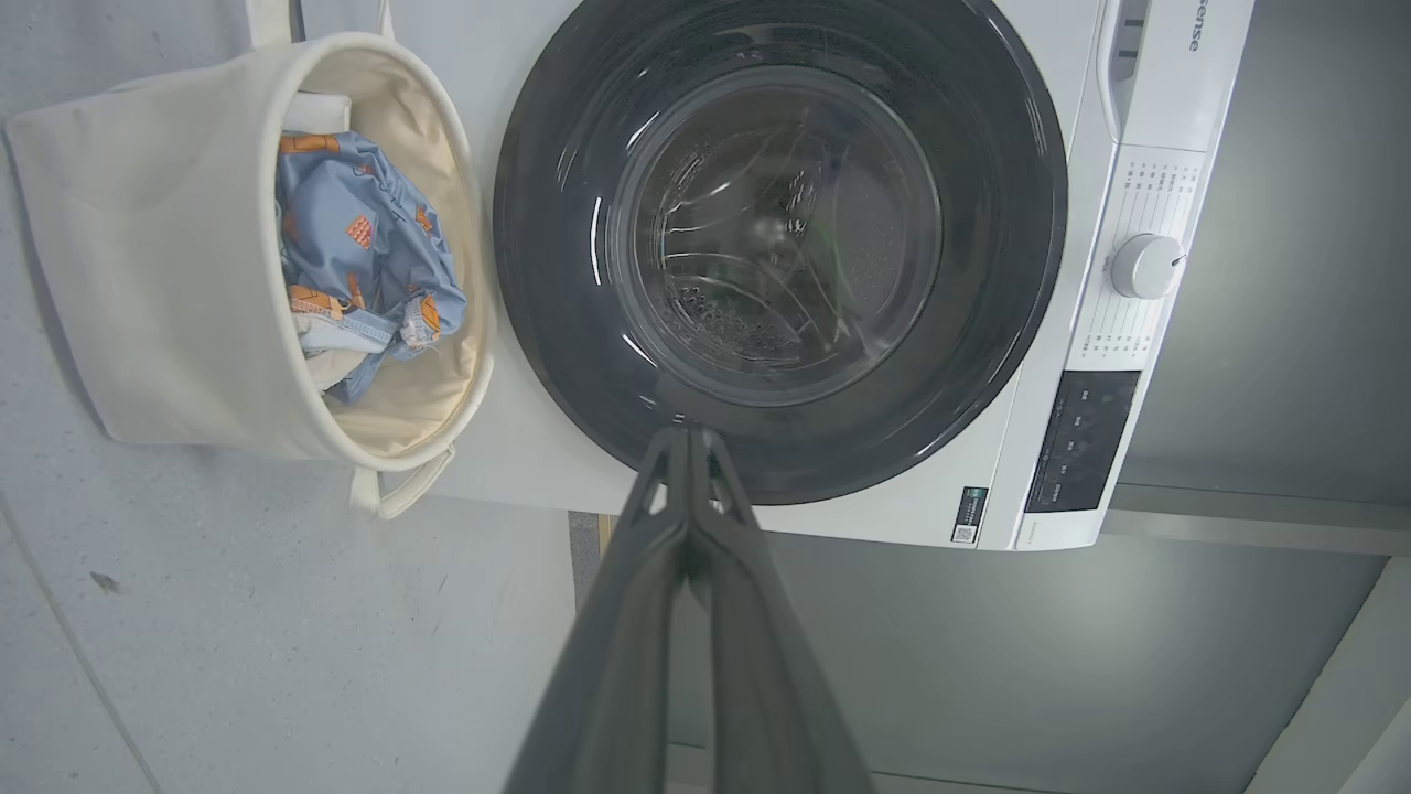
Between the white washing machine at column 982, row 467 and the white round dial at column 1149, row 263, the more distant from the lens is the white washing machine.
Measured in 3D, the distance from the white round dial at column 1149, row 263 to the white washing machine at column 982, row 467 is 8.6 inches.
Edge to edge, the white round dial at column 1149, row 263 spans 2.1 inches.
